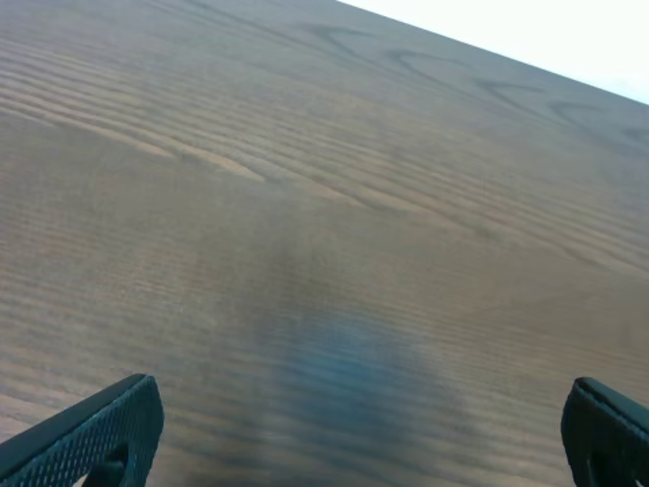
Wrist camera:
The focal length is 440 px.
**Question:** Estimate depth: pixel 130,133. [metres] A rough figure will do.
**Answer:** 0.31 m

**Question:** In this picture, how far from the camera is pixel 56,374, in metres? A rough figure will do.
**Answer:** 0.20 m

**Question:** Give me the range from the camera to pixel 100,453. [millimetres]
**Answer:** 78 mm

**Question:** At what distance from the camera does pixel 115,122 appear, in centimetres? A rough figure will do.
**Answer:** 31 cm

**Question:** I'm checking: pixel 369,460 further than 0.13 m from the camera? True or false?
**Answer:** true

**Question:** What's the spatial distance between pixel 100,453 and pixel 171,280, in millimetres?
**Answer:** 174 mm

